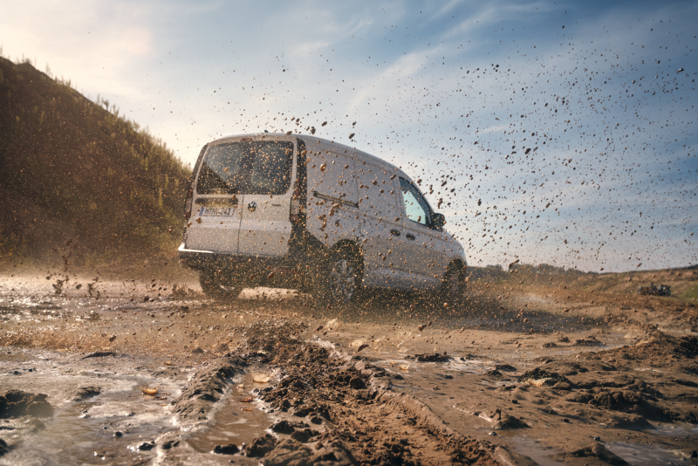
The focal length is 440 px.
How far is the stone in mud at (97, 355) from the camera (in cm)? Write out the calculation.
Edges: (82, 357), (116, 354)
True size ≈ 27.8 cm
Size in pixels = √((116 − 82)² + (357 − 354)²) = 34 px
Distance from the camera = focal length × true size / size in pixels = 440 × 27.8 / 34 = 359.8 cm
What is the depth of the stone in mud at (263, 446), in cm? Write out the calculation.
Edges: (247, 456), (273, 436)
True size ≈ 13.9 cm
Size in pixels = √((273 − 247)² + (456 − 436)²) = 33 px
Distance from the camera = focal length × true size / size in pixels = 440 × 13.9 / 33 = 185.3 cm
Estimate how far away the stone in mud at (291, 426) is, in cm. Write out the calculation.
Edges: (272, 424), (309, 427)
True size ≈ 17.6 cm
Size in pixels = √((309 − 272)² + (427 − 424)²) = 37 px
Distance from the camera = focal length × true size / size in pixels = 440 × 17.6 / 37 = 209.3 cm
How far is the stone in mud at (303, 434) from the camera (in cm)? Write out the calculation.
Edges: (292, 437), (319, 432)
True size ≈ 12.3 cm
Size in pixels = √((319 − 292)² + (437 − 432)²) = 27 px
Distance from the camera = focal length × true size / size in pixels = 440 × 12.3 / 27 = 200.4 cm
